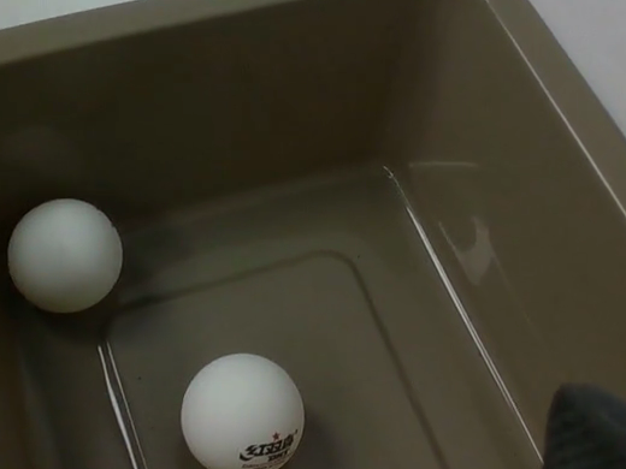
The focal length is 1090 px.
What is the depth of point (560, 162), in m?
0.337
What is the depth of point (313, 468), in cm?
36.8
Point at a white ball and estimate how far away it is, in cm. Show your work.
Location: (243, 408)
Opposite edges: (181, 417), (303, 417)
Size in the image = 303 − 181 = 122 px
Real size ≈ 3.8 cm
Depth = focal length × real size ÷ size in the image = 1090 × 3.8 ÷ 122 = 34.0 cm
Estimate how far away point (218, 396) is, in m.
0.335
